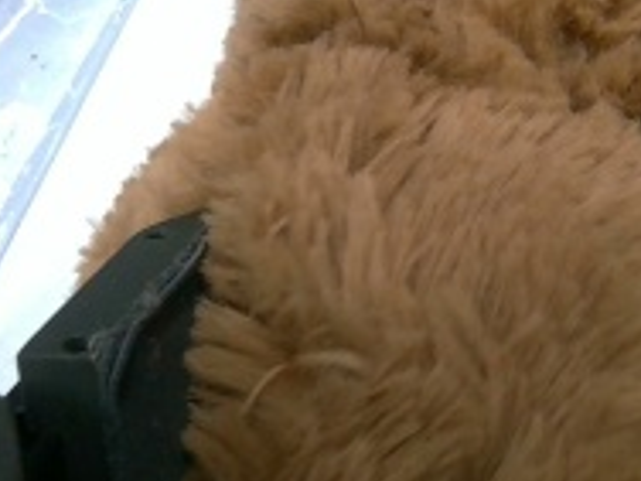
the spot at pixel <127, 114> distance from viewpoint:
0.271 m
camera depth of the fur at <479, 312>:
0.082 m
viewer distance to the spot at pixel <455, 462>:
0.079 m
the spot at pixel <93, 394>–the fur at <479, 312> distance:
0.040 m
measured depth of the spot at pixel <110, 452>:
0.069 m
